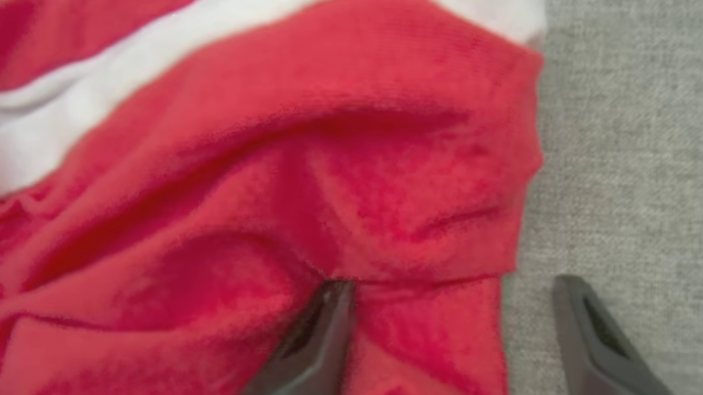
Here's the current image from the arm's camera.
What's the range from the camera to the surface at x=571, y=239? Around 10 cm.
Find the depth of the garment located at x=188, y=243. 9 cm, roughly.
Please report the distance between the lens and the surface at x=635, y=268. It's about 9 cm away.
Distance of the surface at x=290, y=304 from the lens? Around 9 cm.
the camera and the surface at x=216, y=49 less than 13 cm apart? Yes.
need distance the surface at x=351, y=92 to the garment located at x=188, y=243 Straight line: 4 cm.
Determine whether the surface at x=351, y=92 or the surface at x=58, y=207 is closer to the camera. Going with the surface at x=351, y=92.
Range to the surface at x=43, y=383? Around 9 cm.
